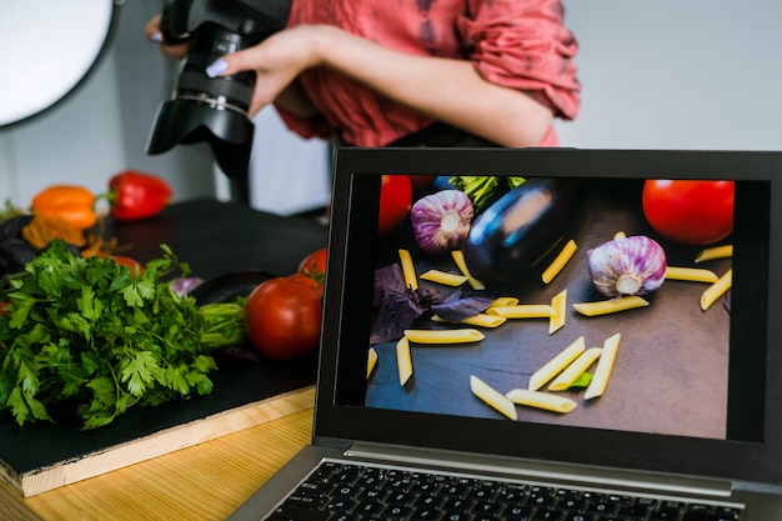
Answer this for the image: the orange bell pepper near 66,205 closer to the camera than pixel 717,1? yes
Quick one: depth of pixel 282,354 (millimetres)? 1228 millimetres
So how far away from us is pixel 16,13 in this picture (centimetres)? 185.1 centimetres
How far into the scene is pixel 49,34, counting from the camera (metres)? 1.860 metres
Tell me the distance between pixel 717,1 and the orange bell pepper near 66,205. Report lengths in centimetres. 129.3 centimetres
